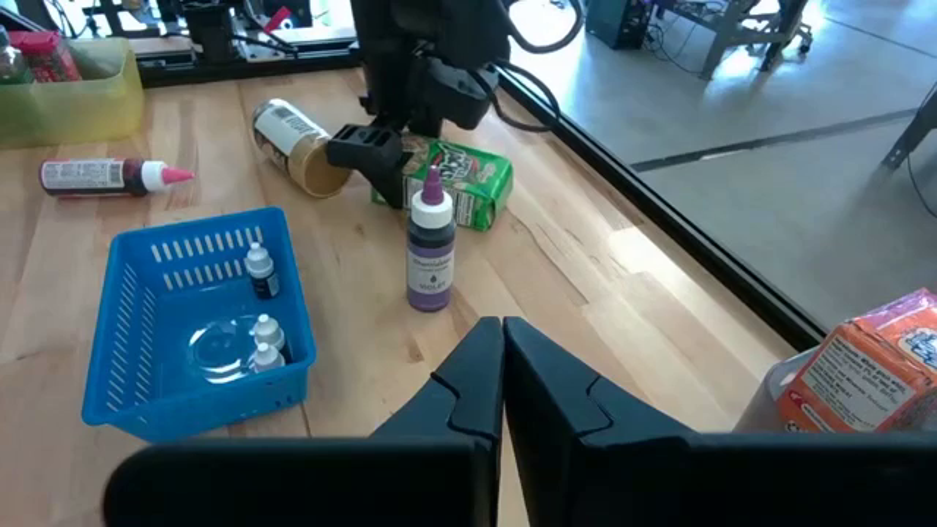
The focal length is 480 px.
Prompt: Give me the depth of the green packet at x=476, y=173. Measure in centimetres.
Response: 44.8 centimetres.

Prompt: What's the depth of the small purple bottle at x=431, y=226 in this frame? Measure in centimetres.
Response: 31.7 centimetres.

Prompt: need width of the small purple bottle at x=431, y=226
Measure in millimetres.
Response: 31 millimetres.

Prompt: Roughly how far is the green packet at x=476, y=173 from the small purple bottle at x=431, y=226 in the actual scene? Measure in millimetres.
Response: 147 millimetres.

